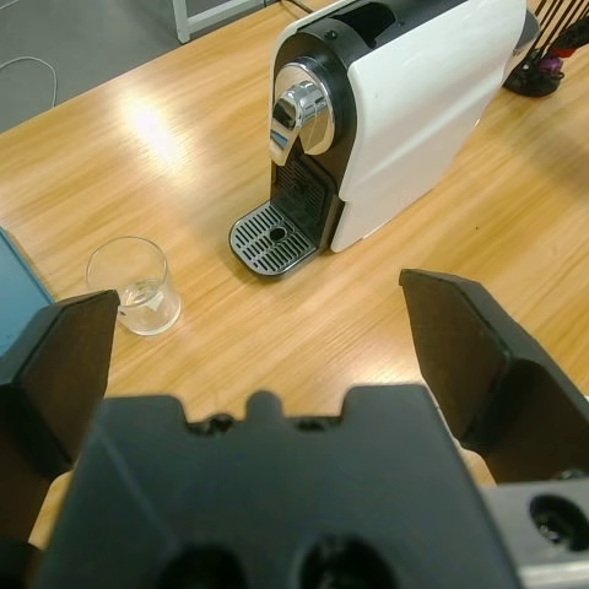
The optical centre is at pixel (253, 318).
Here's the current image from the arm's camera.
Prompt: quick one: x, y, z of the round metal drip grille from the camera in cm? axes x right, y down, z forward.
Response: (1.3, -8.7, 40.3)

